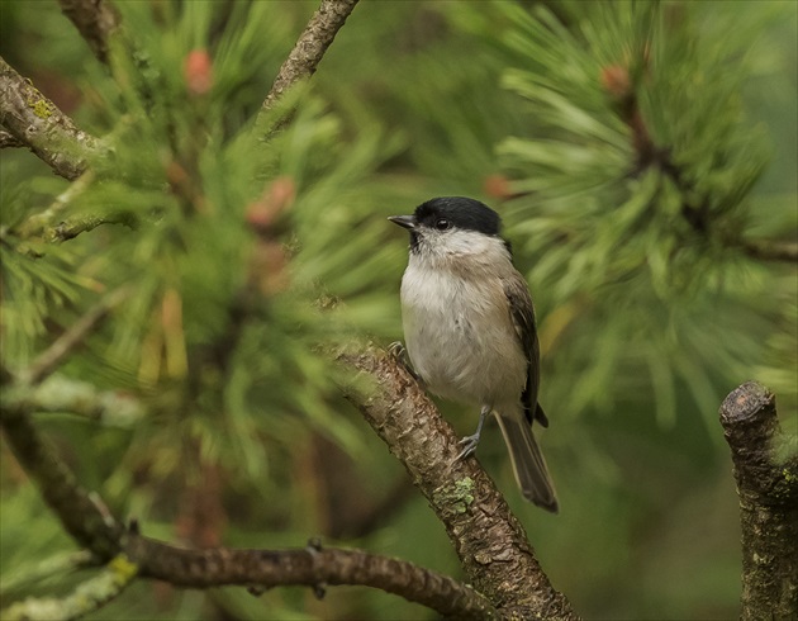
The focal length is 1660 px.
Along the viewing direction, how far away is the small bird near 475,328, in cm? 53.6 cm
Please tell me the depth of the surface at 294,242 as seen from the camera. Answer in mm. 342 mm
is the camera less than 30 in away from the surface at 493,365 yes
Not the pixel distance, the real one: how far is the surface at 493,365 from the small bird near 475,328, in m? 0.015 m
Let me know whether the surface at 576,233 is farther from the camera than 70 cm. no
